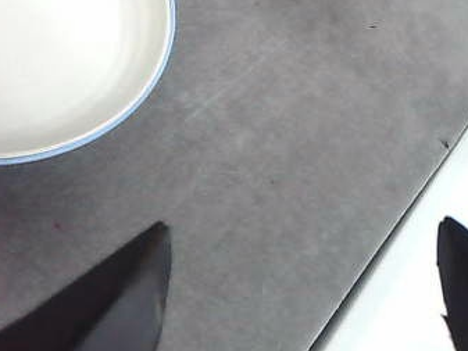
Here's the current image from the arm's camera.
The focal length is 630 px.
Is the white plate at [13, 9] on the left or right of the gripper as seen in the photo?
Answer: Left.
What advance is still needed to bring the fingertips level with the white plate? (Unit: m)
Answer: 0.215 m.
